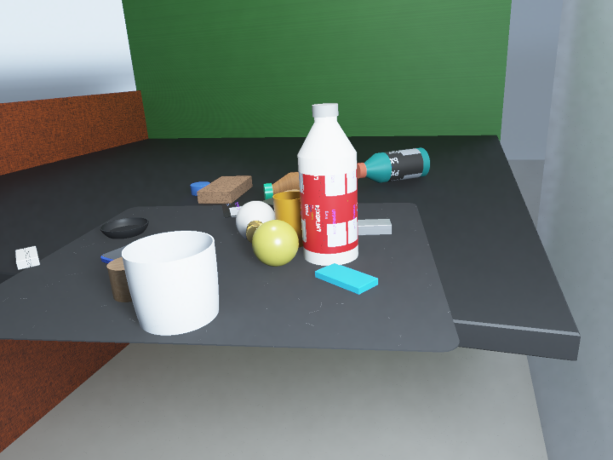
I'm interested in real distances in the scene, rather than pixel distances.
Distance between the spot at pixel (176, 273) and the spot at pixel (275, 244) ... 15.1 centimetres
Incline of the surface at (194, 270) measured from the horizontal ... 89 degrees
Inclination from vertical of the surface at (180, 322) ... 6 degrees
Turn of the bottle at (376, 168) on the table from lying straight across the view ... 20 degrees
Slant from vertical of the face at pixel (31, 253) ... 89 degrees
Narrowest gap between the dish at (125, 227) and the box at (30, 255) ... 8.8 centimetres
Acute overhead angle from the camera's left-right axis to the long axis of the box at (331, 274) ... 47 degrees
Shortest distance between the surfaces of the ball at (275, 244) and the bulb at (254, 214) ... 0.9 centimetres
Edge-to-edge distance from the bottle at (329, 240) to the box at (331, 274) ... 1.1 centimetres
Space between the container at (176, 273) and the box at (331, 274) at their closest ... 11.5 centimetres
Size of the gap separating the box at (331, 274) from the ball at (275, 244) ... 3.8 centimetres
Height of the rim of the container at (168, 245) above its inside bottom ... 7.2 centimetres
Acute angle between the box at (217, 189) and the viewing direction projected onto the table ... 12 degrees
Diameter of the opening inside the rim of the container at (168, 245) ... 8.3 centimetres
